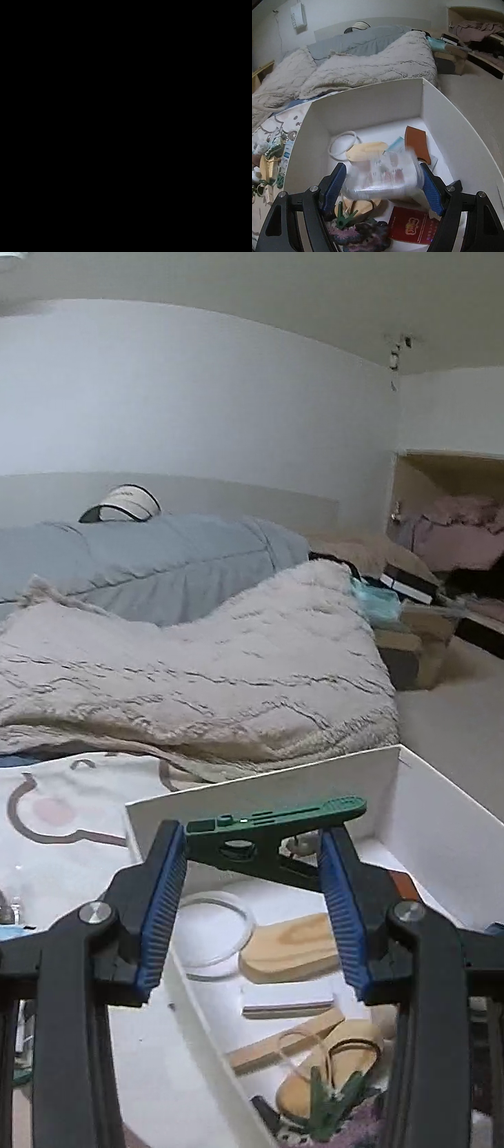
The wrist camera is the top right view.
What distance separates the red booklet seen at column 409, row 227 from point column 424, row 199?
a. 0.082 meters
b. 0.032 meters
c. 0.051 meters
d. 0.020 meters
c
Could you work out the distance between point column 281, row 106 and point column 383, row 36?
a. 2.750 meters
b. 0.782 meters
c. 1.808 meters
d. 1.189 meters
b
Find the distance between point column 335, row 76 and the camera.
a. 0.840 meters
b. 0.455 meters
b
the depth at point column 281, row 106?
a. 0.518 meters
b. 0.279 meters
a
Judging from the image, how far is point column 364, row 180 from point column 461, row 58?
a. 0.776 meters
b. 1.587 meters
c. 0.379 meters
a
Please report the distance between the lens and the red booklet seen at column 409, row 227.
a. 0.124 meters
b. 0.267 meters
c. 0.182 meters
a
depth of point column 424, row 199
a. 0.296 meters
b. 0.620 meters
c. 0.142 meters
c
